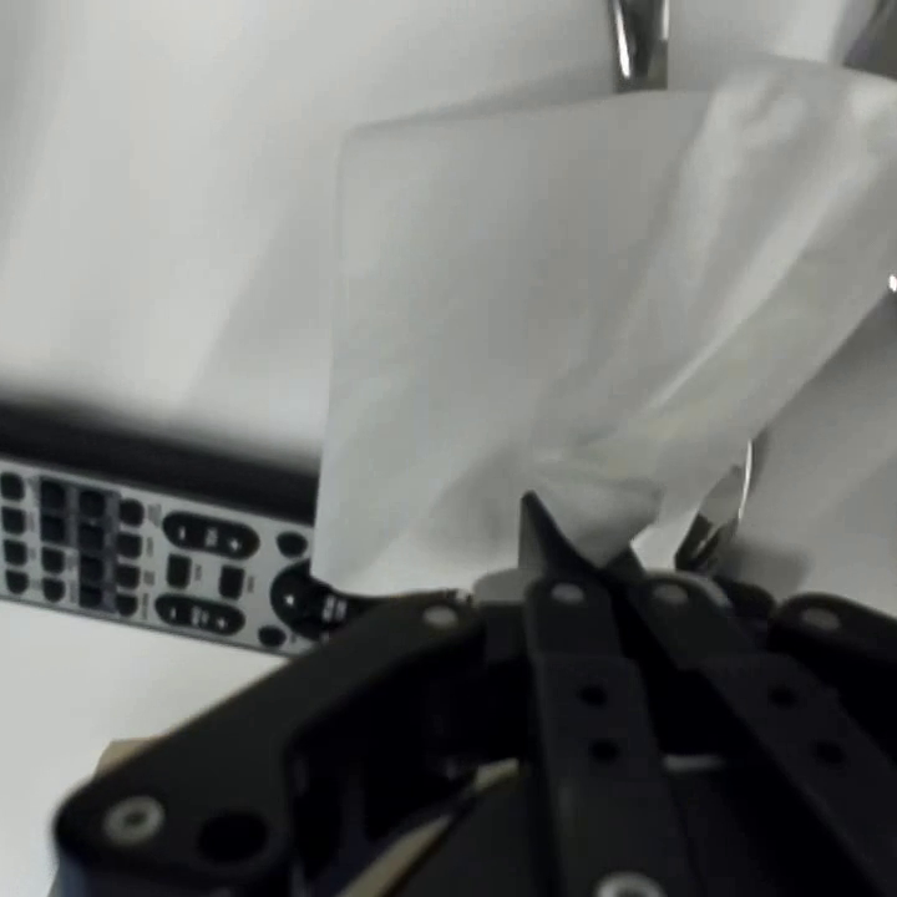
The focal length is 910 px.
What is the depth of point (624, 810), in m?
0.078
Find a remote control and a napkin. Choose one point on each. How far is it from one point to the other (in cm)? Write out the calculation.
Remote control: pixel (92, 521), depth: about 19.7 cm
Napkin: pixel (584, 394), depth: about 15.1 cm
Offset in the image plane: about 9.9 cm
Depth offset = 19.7 - 15.1 = 4.6 cm
Total distance = sqrt(offset in the image plane^2 + depth offset^2) = sqrt(9.9^2 + 4.6^2) = 10.9 cm
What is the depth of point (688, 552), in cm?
20.7
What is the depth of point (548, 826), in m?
0.076
